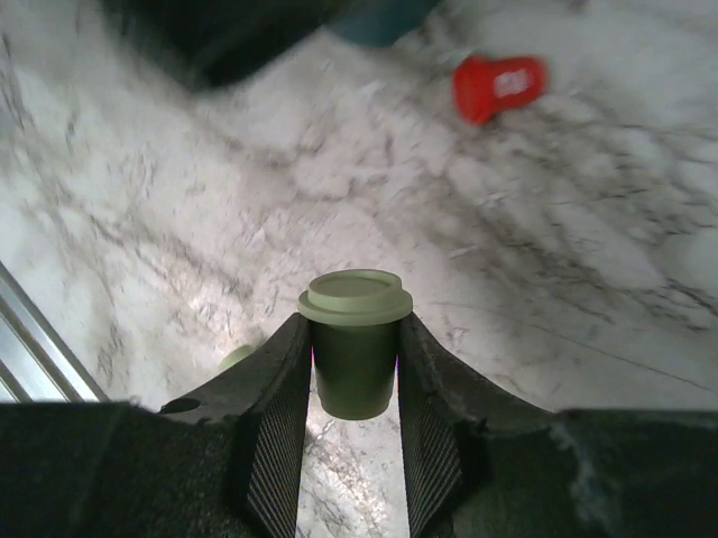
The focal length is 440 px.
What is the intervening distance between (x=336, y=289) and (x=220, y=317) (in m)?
0.170

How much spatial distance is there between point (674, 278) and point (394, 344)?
0.218m

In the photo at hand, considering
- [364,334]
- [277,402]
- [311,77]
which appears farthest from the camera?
[311,77]

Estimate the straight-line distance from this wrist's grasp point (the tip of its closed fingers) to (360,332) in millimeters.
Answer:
23

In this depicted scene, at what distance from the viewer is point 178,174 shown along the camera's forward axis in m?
0.287

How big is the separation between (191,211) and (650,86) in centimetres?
28.7

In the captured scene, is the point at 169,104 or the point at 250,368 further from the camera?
the point at 169,104

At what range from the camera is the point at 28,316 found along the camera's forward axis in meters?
0.299

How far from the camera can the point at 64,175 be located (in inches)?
11.72

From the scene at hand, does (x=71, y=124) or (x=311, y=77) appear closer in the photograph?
(x=311, y=77)

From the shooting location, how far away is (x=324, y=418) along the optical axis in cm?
27.1

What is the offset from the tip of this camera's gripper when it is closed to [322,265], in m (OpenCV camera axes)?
(-0.018, -0.022, 0.125)

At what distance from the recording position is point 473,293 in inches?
10.31

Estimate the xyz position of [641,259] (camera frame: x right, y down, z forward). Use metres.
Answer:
(0.160, -0.007, 0.250)

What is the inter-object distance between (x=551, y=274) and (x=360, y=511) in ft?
0.602

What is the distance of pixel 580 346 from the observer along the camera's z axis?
0.832 ft

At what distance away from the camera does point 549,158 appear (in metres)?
0.258

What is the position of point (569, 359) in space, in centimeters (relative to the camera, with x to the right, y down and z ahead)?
(12.1, 5.1, 25.4)

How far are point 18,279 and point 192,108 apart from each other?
6.67 inches

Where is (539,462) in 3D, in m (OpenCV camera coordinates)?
(0.014, 0.015, 0.034)

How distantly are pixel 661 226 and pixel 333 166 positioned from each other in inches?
7.65

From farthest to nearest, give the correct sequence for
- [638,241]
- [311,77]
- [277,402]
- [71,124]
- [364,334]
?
[71,124], [311,77], [638,241], [364,334], [277,402]

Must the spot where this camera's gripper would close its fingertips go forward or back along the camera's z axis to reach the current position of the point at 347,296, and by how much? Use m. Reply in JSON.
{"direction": "back", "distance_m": 0.023}

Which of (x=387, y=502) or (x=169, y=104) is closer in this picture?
(x=387, y=502)

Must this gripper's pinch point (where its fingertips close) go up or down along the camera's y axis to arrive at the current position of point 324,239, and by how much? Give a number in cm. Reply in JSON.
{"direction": "up", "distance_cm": 3.8}

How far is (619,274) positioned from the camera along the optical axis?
252 mm

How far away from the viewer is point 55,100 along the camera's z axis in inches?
11.80
